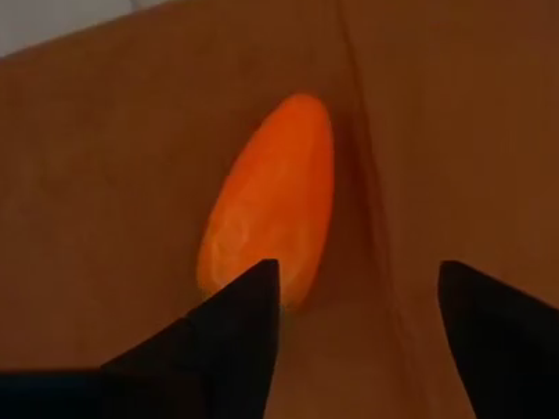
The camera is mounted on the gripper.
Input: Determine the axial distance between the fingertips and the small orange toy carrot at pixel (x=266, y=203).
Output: about 3.7 centimeters
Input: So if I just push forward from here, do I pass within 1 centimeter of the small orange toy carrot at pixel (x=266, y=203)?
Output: no
